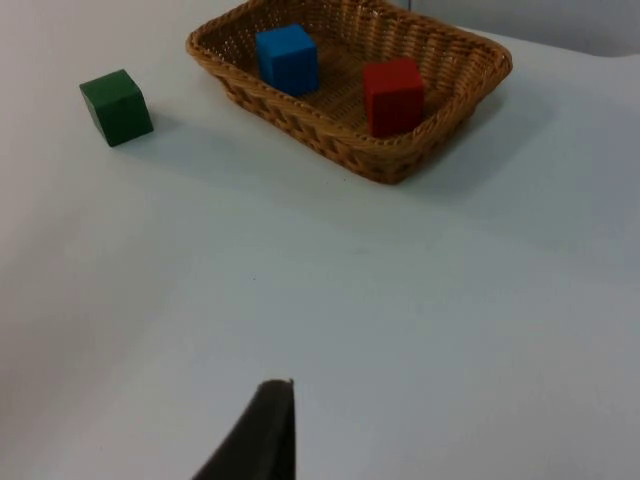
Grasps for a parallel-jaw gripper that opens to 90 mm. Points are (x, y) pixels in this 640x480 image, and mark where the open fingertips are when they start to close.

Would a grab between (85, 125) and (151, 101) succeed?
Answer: Yes

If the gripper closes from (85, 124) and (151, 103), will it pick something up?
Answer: Yes

